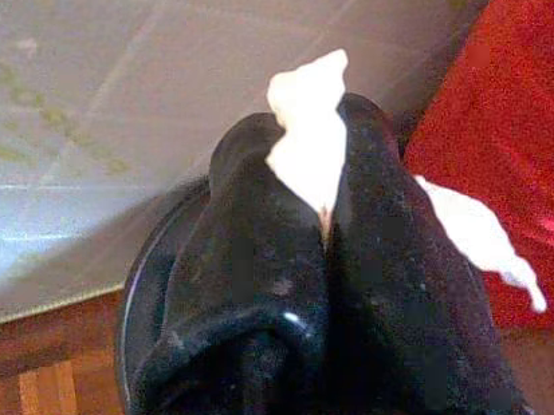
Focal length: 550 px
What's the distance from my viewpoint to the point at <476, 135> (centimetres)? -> Maybe 29.2 cm.
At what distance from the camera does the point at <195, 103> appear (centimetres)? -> The camera is 33.6 cm from the point at <195, 103>.
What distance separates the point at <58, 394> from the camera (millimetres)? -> I'd estimate 705 mm.
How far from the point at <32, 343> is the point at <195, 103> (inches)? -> Looks like 20.8 in.
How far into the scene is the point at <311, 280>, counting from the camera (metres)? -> 0.057 m or so.
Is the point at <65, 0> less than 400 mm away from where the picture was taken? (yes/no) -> Yes
